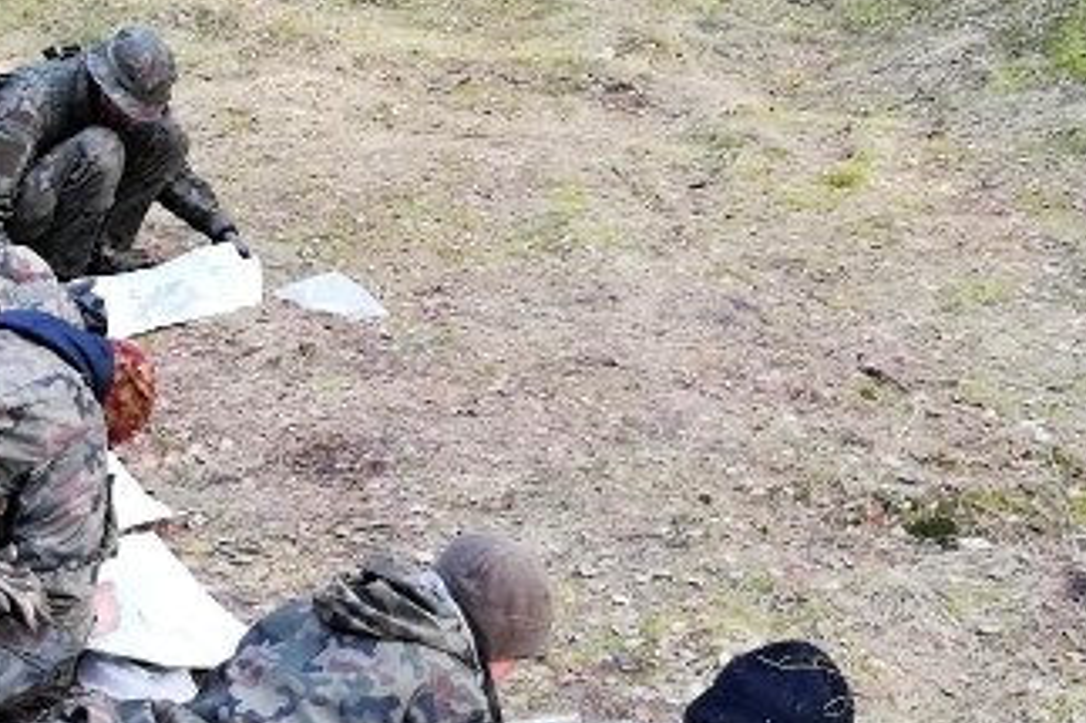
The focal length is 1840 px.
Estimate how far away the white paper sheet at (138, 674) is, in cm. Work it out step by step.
Endpoints: (78, 670), (198, 691)
True span ≈ 33.0 cm
Apparent span = √((198 − 78)² + (691 − 670)²) = 122 px
Distance from the camera = focal length × true span / apparent span = 1840 × 33.0 / 122 = 497.7 cm
